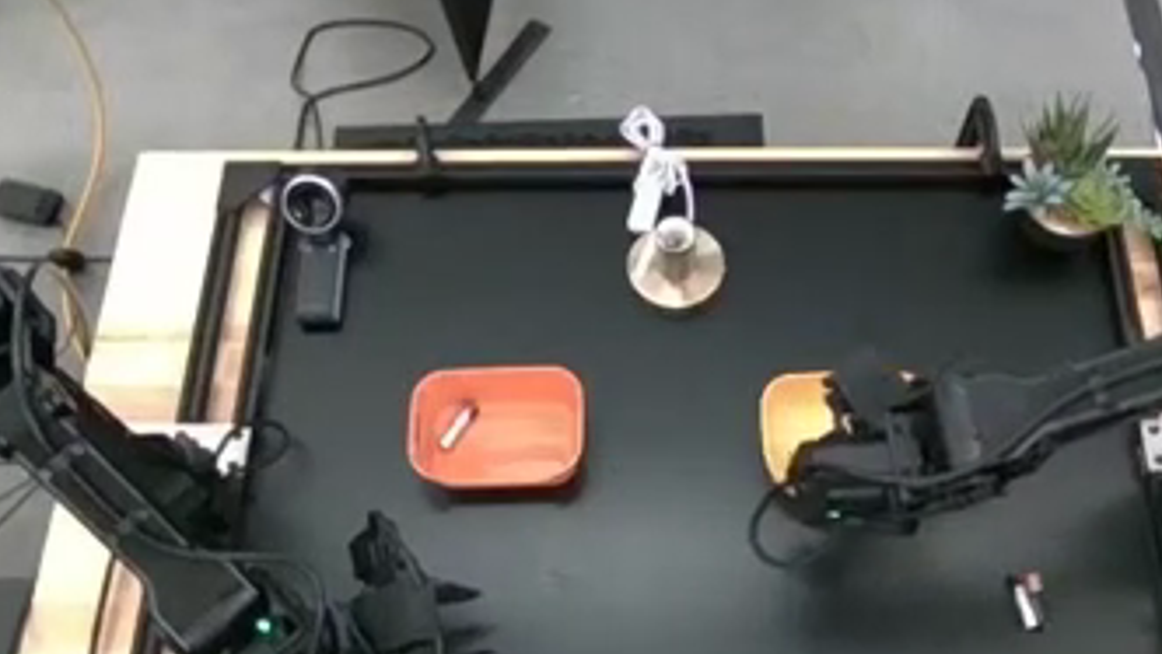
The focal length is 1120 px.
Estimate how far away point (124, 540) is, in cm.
71.9
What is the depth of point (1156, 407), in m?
0.699
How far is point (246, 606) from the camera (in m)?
0.760
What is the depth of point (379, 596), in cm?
83.2
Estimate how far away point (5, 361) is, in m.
0.726
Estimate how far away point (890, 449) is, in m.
0.787
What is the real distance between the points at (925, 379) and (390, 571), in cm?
45.6
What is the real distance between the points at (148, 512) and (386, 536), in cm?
20.8
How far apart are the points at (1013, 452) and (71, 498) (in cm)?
59.6
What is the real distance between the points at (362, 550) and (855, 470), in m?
0.407
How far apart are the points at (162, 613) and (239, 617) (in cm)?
4.9
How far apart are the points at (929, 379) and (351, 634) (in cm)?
50.2
